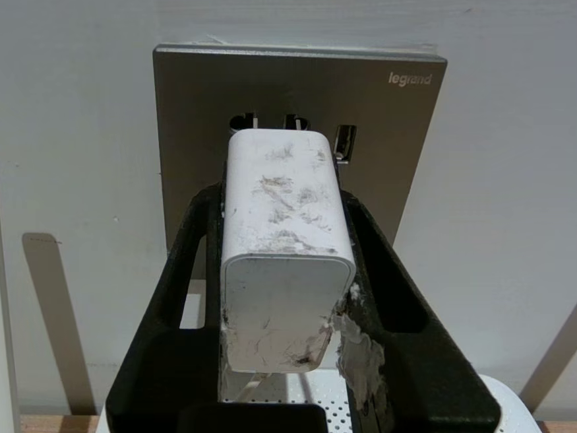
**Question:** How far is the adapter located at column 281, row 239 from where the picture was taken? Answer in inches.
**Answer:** 3.6 in

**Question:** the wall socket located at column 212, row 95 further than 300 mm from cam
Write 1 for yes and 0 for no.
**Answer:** 0

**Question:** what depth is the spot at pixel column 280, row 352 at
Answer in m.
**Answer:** 0.110 m

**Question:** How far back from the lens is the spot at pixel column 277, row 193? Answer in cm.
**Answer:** 9.9 cm

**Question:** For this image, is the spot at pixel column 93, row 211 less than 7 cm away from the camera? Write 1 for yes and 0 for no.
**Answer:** 0

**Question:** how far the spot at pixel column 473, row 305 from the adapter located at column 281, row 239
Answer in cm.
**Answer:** 13.8 cm

